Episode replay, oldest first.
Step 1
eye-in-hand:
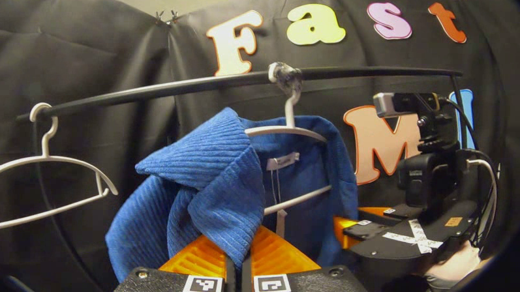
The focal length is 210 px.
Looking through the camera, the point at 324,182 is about twenty-five centimetres away.
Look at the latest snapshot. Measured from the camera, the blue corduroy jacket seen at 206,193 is eleven centimetres away.
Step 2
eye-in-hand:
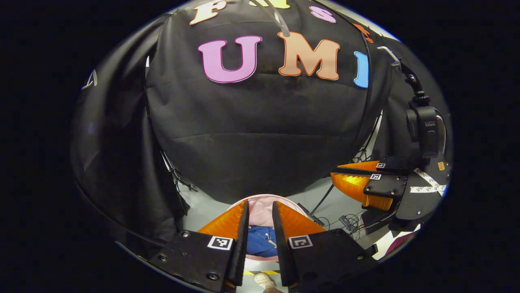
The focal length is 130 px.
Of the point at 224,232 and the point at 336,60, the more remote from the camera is the point at 336,60.
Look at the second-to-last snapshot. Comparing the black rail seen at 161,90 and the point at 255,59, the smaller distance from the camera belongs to the black rail seen at 161,90.
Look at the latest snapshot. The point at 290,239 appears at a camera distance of six centimetres.
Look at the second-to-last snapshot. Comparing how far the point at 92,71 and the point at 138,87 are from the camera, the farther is the point at 138,87.
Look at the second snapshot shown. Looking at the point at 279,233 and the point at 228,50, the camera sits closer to the point at 279,233.
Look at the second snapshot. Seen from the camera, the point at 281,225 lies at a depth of nine centimetres.
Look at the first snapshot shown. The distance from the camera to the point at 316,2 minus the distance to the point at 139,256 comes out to fifty-five centimetres.
